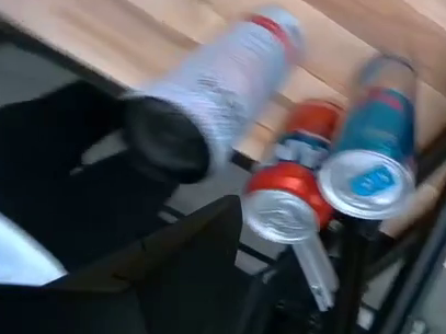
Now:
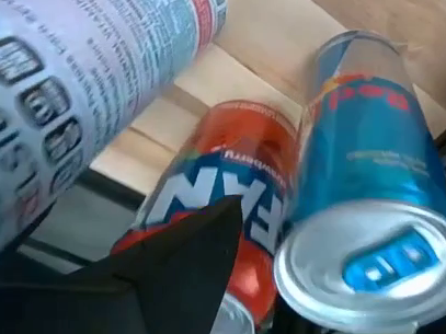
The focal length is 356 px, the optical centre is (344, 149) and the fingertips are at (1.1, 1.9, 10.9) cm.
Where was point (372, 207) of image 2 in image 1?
[365, 154]
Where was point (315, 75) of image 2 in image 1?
[354, 83]
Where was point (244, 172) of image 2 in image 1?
[315, 143]
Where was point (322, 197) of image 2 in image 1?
[343, 148]
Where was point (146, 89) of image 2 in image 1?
[262, 99]
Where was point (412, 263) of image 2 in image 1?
[383, 183]
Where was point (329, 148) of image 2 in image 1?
[349, 125]
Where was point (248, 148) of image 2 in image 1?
[317, 129]
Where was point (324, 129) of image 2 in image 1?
[353, 115]
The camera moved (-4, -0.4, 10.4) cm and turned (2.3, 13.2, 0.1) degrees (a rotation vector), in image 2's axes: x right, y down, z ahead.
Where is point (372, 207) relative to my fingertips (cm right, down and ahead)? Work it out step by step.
Match in image 1: (365, 154)
Lens distortion: small
Corrected for the turn = (365, 154) rotated by (-2.3, -13.2, -0.1) degrees = (282, 169)
Disparity in x = 282 − 372 = -90 px
Pixels from centre = 282 − 344 = -62 px
Depth = (focal length × move right − pixels from centre × move ahead) ÷ disparity = (356 × (-4) − (-62) × 10.4) ÷ (-90) = (-1424 − (-644.8)) ÷ (-90) = -779.2 ÷ (-90) = 8.7 cm
Right of the camera = (x − centre x) × depth ÷ focal length = (372 − 344) × 8.7 ÷ 356 = 0.7 cm
Down from the camera = (y − centre y) × depth ÷ focal length = (207 − 149) × 8.7 ÷ 356 = 1.4 cm
From the fingertips = (right, down, depth) − fingertips = (0.7, 1.4, 8.7) − (1.1, 1.9, 10.9) = (-0.4, -0.5, -2.2) cm
Would closing now pinch that exact spot? maybe
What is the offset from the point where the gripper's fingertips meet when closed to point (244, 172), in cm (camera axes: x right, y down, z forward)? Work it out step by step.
Match in image 1: (315, 143)
Lens distortion: small, but the parallax is too slight for a reliable depth
Estimated depth ≈ 15.4 cm
Right of the camera = (x − centre x) × depth ÷ focal length = (244 − 344) × 15.4 ÷ 356 = -4.3 cm
Down from the camera = (y − centre y) × depth ÷ focal length = (172 − 149) × 15.4 ÷ 356 = 1.0 cm
From the fingertips = (right, down, depth) − fingertips = (-4.3, 1.0, 15.4) − (1.1, 1.9, 10.9) = (-5.4, -0.9, 4.5) cm
Would closing now pinch that exact spot? no
